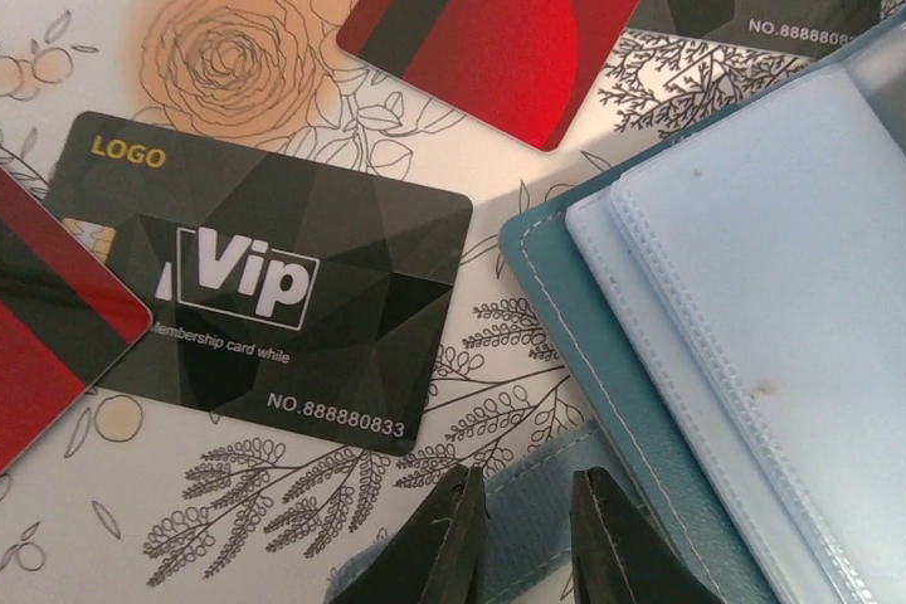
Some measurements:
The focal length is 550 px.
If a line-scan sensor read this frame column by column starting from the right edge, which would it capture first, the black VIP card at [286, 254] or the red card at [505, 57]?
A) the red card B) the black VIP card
A
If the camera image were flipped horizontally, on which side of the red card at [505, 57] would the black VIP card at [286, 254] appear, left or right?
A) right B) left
A
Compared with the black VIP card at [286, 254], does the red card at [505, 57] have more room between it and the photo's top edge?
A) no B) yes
A
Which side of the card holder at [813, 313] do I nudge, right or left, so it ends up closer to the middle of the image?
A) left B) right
B
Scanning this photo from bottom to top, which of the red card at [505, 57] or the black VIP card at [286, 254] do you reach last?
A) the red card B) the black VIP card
A
